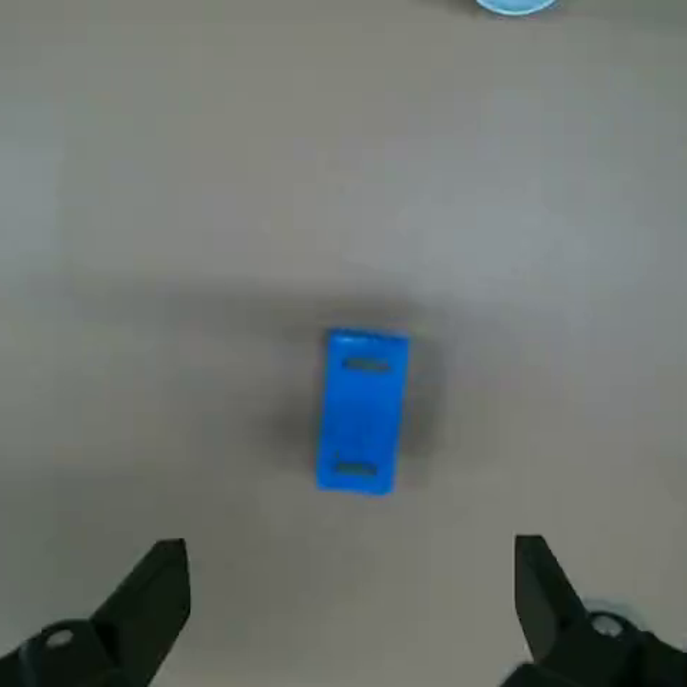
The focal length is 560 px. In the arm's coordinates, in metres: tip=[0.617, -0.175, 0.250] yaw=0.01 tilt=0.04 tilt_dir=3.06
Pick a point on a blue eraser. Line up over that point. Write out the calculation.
Blue eraser: at (367, 361)
Spot straight below the gripper: (389, 393)
Error right in the image ≈ -0.014 m
Error up in the image ≈ 0.021 m
Image right, in the arm's axes = (cos(yaw), sin(yaw)) = (cos(0.01), sin(0.01)) = (1.000, 0.010)
Image up, in the arm's axes = (-sin(yaw), cos(yaw)) = (-0.010, 1.000)
Move = error right × image right + error up × image up = -0.014 × (1.000, 0.010) + 0.021 × (-0.010, 1.000) = (-0.014, 0.021) m
Goal = tip + move = (0.617, -0.175) + (-0.014, 0.021) = (0.603, -0.154) m
Distance to move = √((-0.014)² + 0.021²) = 0.025 m
Lined up to begin with (within 0.02 m)? 0.025 ≥ 0.02, so no
